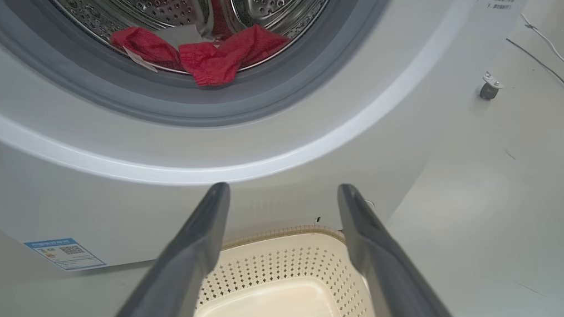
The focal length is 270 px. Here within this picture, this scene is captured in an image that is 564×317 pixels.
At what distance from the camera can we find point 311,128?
1.020 feet

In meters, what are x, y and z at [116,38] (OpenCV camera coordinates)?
(-0.168, -0.123, 0.277)

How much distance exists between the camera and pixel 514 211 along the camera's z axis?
592 mm

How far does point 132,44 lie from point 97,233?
24.8 centimetres

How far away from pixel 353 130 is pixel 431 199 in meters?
0.41

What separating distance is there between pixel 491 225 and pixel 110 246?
0.73 m

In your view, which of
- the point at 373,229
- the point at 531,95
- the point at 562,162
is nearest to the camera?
the point at 373,229

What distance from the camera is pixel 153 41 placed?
29.6cm

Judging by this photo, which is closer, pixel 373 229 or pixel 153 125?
pixel 373 229

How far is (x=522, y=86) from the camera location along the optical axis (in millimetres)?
963

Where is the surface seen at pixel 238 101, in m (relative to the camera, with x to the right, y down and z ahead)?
(-0.042, -0.056, 0.272)

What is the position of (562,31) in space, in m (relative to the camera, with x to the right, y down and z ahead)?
(1.512, -0.690, 1.349)

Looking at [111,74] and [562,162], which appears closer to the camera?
[111,74]

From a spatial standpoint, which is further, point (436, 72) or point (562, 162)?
point (562, 162)

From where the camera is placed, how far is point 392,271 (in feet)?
0.20

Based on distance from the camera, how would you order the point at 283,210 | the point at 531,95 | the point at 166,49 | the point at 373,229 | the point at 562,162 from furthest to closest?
the point at 531,95 → the point at 562,162 → the point at 283,210 → the point at 166,49 → the point at 373,229

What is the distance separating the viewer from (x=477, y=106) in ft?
2.82

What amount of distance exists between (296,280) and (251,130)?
287 mm

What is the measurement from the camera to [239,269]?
401 mm

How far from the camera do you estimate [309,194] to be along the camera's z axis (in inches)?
15.09

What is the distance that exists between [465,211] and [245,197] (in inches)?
20.47

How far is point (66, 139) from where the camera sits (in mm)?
265

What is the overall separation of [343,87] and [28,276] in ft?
1.96
